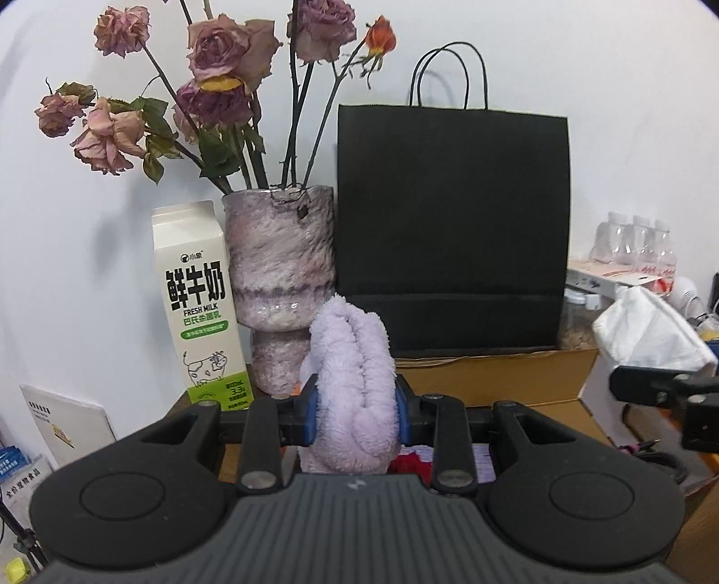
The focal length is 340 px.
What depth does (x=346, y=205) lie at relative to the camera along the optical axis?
32.4 centimetres

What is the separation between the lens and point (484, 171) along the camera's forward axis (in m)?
0.304

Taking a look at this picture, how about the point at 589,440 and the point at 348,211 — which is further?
the point at 348,211

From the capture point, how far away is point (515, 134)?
287mm

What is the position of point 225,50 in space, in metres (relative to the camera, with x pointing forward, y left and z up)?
(0.186, 0.100, 0.188)

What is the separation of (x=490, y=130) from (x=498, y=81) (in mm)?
161

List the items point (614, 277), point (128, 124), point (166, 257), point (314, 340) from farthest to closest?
point (614, 277), point (166, 257), point (128, 124), point (314, 340)

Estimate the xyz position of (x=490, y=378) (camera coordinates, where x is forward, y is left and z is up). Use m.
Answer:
(0.328, -0.139, -0.083)

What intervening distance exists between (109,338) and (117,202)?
0.254 m

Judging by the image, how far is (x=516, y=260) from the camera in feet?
1.062

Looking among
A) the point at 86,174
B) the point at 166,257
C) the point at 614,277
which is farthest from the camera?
the point at 86,174

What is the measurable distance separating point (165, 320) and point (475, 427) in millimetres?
527

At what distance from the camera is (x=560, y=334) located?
0.356 m

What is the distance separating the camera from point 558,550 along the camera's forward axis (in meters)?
0.035

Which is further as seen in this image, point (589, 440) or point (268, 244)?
point (268, 244)

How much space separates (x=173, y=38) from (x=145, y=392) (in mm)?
632

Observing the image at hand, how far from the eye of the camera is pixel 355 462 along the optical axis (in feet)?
0.347

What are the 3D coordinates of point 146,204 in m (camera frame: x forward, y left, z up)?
(0.433, 0.330, 0.149)

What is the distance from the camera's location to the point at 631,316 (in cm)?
13.8

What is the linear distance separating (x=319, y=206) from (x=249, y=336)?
177 mm

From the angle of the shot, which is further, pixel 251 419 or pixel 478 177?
pixel 478 177

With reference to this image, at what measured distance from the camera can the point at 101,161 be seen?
19.9 centimetres

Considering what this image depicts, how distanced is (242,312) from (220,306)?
29 mm
